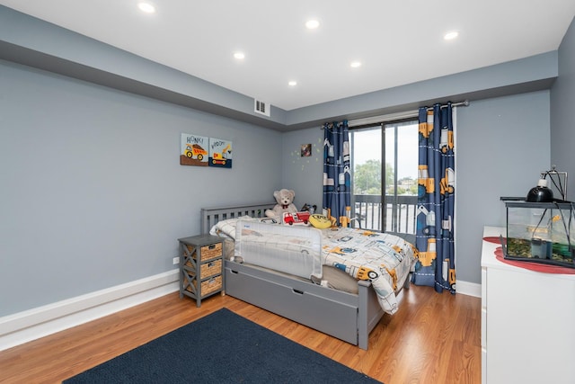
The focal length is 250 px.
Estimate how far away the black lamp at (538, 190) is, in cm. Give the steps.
Edges: (525, 197), (553, 197)
Real size ≈ 17.0 cm
Size in pixels = 553 − 525 = 28 px
Distance from the camera = focal length × real size / size in pixels = 250 × 17.0 / 28 = 151.8 cm
